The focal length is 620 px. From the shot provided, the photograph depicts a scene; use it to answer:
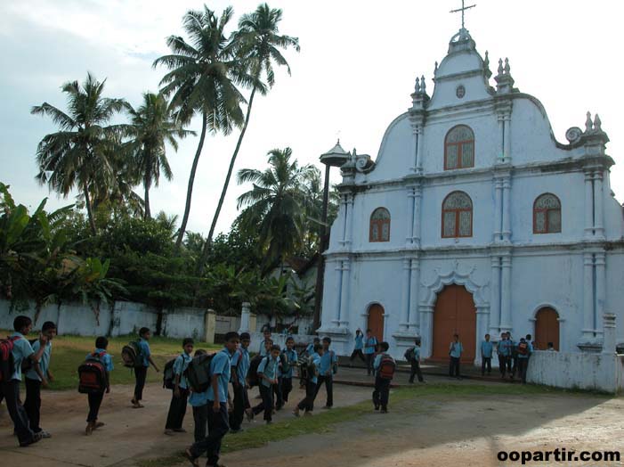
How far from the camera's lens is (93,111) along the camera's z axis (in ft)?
104

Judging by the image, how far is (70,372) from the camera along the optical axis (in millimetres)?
14711

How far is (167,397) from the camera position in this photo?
1281 cm

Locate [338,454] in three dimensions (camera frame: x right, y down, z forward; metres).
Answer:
(0.34, 2.80, 7.88)

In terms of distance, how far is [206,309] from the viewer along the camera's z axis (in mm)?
29203

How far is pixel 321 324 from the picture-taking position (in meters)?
25.3

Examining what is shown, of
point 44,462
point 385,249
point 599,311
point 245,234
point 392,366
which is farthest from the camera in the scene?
point 245,234

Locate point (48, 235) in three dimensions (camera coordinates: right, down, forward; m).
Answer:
(-8.79, 0.07, 20.78)

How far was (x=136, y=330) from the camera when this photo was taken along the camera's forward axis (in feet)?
87.4

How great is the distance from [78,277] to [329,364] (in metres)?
14.4

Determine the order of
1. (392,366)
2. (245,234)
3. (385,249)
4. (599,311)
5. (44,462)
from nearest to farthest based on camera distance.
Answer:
(44,462) → (392,366) → (599,311) → (385,249) → (245,234)

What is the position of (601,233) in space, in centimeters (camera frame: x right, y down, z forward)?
(925, -1, 1992)

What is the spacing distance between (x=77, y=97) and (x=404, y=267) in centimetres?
1889

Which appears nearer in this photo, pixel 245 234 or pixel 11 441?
pixel 11 441

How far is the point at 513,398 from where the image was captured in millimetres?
14273

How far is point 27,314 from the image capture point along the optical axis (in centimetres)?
2298

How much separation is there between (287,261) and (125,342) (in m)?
18.9

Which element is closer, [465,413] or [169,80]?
[465,413]

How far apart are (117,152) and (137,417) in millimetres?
24750

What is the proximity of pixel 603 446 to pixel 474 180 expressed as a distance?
15.3 metres

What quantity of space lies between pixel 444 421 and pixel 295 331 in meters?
21.2

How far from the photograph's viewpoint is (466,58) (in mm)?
23922
